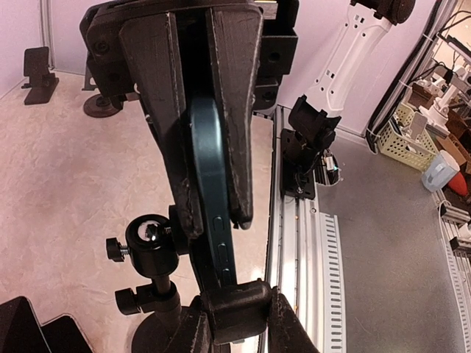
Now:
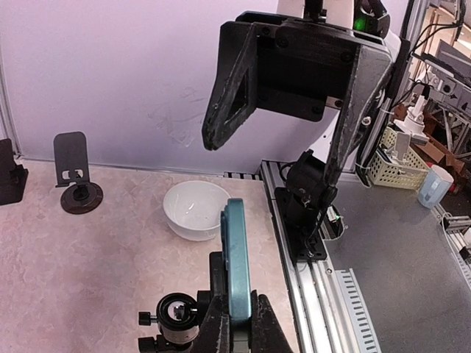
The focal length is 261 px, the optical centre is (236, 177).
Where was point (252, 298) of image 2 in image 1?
on the gripper
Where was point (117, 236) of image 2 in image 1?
[127, 139]
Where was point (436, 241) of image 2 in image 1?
[428, 222]
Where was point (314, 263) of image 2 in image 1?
[301, 200]
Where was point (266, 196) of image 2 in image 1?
[272, 134]
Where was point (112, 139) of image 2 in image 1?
hidden
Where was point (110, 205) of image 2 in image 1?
[127, 114]
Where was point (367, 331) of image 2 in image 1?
[336, 276]
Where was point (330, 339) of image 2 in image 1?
[298, 271]
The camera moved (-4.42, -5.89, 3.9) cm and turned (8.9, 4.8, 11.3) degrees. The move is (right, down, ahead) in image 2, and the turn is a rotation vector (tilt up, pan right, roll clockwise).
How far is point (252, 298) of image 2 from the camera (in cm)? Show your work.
In image 1: it moves with the camera, so can't triangulate
Estimated depth ≈ 8.7 cm
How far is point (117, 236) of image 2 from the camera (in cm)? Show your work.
In image 1: (127, 139)
Lens distortion: too large to triangulate
Estimated depth ≈ 41.7 cm
